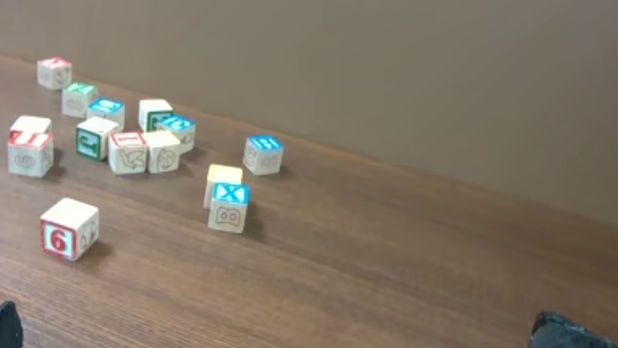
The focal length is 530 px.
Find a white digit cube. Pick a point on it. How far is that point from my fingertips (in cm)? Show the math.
Where the fingertips would meet: pixel (273, 336), depth ≈ 9.5 cm
White digit cube: pixel (232, 195), depth ≈ 44.2 cm
Ahead = object depth - fingertip depth = 44.2 - 9.5 = 34.7 cm
Right of the fingertips ≈ -3.6 cm
Down from the fingertips ≈ 0.8 cm
Straight-line distance = sqrt(ahead^2 + right^2 + down^2) = sqrt(34.7^2 + (-3.6)^2 + 0.8^2) = 34.9 cm
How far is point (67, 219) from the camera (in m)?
0.37
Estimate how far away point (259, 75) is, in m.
0.64
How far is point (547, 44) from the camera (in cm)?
54.4
